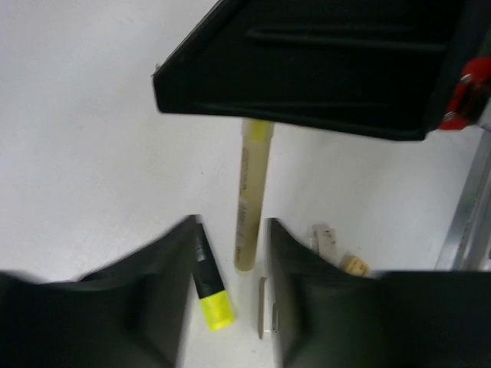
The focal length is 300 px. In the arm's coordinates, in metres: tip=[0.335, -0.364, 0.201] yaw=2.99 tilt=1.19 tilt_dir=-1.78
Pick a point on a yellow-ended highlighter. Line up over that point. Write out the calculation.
Yellow-ended highlighter: at (209, 287)
Going straight down, the gripper lands at: (231, 222)
Gap right in the picture ≈ -0.002 m
Gap up in the picture ≈ -0.035 m
Picture right, in the arm's axes = (cos(yaw), sin(yaw)) = (cos(2.99), sin(2.99)) = (-0.989, 0.151)
Picture up, in the arm's axes = (-sin(yaw), cos(yaw)) = (-0.151, -0.989)
Move = gap right · picture right + gap up · picture up = -0.002 · (-0.989, 0.151) + (-0.035) · (-0.151, -0.989) = (0.007, 0.034) m
Goal = tip + move = (0.335, -0.364) + (0.007, 0.034) = (0.342, -0.330) m
Distance to move = √(0.007² + 0.034²) = 0.035 m
Lined up before moving (within 0.02 m)? 0.035 ≥ 0.02, so no
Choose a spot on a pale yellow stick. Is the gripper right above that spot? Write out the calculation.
Pale yellow stick: at (249, 184)
Going straight down, the gripper lands at: (231, 222)
Gap right in the picture ≈ 0.003 m
Gap up in the picture ≈ 0.009 m
Picture right, in the arm's axes = (cos(yaw), sin(yaw)) = (cos(2.99), sin(2.99)) = (-0.989, 0.151)
Picture up, in the arm's axes = (-sin(yaw), cos(yaw)) = (-0.151, -0.989)
Move = gap right · picture right + gap up · picture up = 0.003 · (-0.989, 0.151) + 0.009 · (-0.151, -0.989) = (-0.004, -0.008) m
Goal = tip + move = (0.335, -0.364) + (-0.004, -0.008) = (0.331, -0.372) m
Distance to move = √((-0.004)² + (-0.008)²) = 0.009 m
Lined up (within 0.02 m)? 0.009 < 0.02, so yes
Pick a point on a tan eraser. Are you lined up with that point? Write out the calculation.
Tan eraser: at (353, 266)
Going straight down, the gripper lands at: (231, 222)
Gap right in the picture ≈ 0.152 m
Gap up in the picture ≈ -0.012 m
Picture right, in the arm's axes = (cos(yaw), sin(yaw)) = (cos(2.99), sin(2.99)) = (-0.989, 0.151)
Picture up, in the arm's axes = (-sin(yaw), cos(yaw)) = (-0.151, -0.989)
Move = gap right · picture right + gap up · picture up = 0.152 · (-0.989, 0.151) + (-0.012) · (-0.151, -0.989) = (-0.149, 0.035) m
Goal = tip + move = (0.335, -0.364) + (-0.149, 0.035) = (0.186, -0.329) m
Distance to move = √((-0.149)² + 0.035²) = 0.153 m
Lined up (within 0.02 m)? 0.153 ≥ 0.02, so no
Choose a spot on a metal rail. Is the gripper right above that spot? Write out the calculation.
Metal rail: at (468, 207)
Going straight down, the gripper lands at: (231, 222)
Gap right in the picture ≈ 0.316 m
Gap up in the picture ≈ 0.060 m
Picture right, in the arm's axes = (cos(yaw), sin(yaw)) = (cos(2.99), sin(2.99)) = (-0.989, 0.151)
Picture up, in the arm's axes = (-sin(yaw), cos(yaw)) = (-0.151, -0.989)
Move = gap right · picture right + gap up · picture up = 0.316 · (-0.989, 0.151) + 0.060 · (-0.151, -0.989) = (-0.322, -0.012) m
Goal = tip + move = (0.335, -0.364) + (-0.322, -0.012) = (0.013, -0.376) m
Distance to move = √((-0.322)² + (-0.012)²) = 0.322 m
Lined up (within 0.02 m)? 0.322 ≥ 0.02, so no
